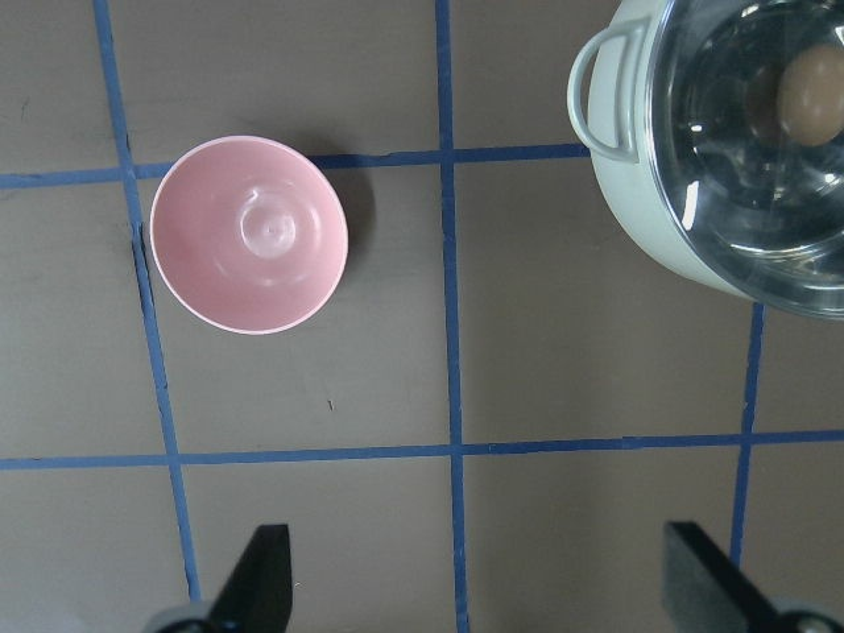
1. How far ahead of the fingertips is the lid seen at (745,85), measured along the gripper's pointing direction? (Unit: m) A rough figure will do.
around 0.24 m
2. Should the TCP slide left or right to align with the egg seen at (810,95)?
right
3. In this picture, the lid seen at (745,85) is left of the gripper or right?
right
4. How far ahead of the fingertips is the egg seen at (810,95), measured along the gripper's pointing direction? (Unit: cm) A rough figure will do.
around 22 cm
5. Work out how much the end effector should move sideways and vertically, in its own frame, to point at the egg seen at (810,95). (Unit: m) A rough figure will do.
0.22 m to the right and 0.17 m up
